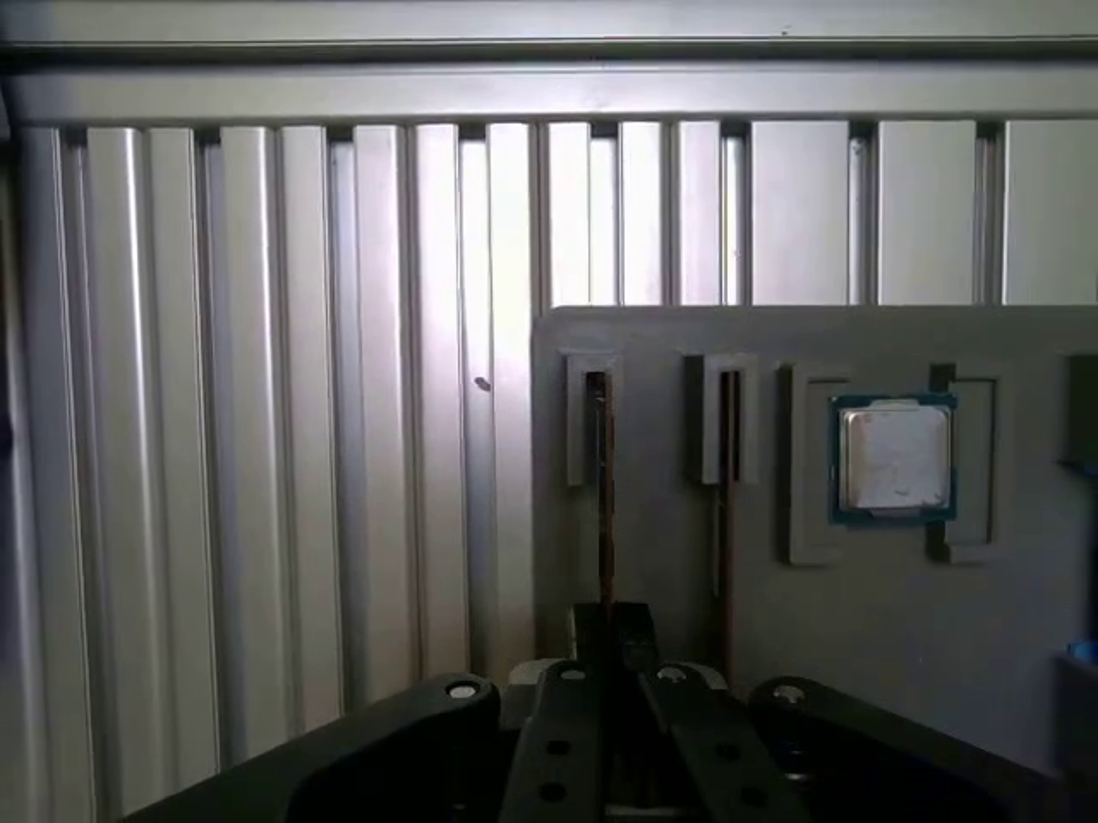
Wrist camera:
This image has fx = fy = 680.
### Does the square silver processor chip measure less than 0.86 in from side to side?
A) Yes
B) No
B) No

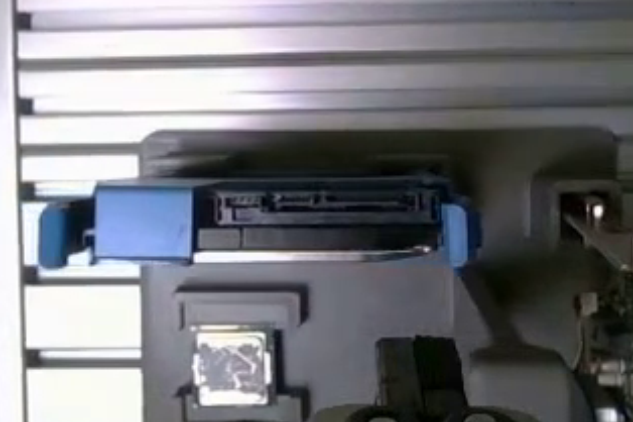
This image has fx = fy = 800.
### Does the silver processor chip measure less than 0.9 in from side to side?
A) No
B) Yes
A) No

